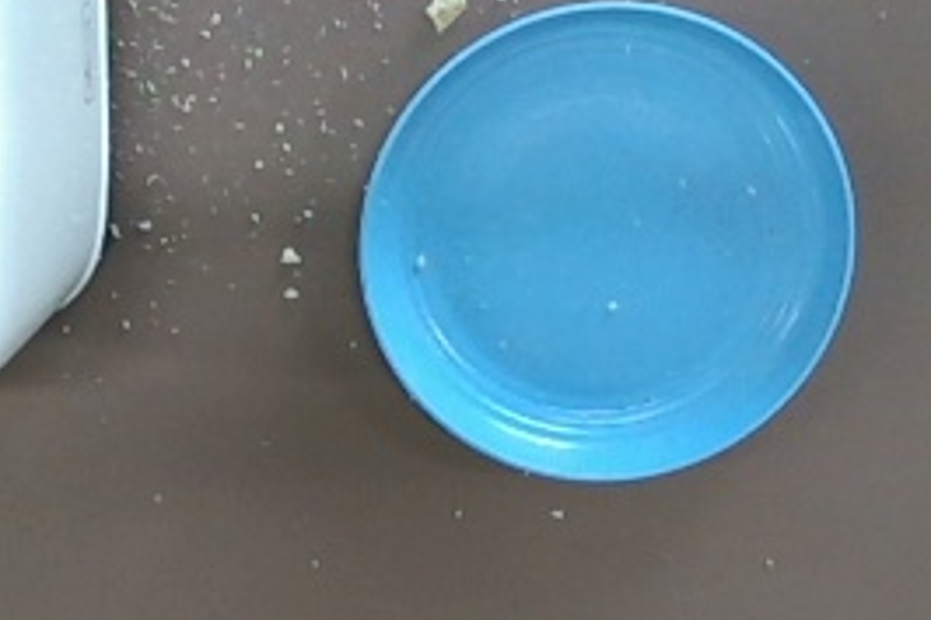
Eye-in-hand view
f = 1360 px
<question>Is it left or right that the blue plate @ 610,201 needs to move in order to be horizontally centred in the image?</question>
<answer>left</answer>
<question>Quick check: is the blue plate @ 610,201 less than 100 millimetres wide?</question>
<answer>no</answer>
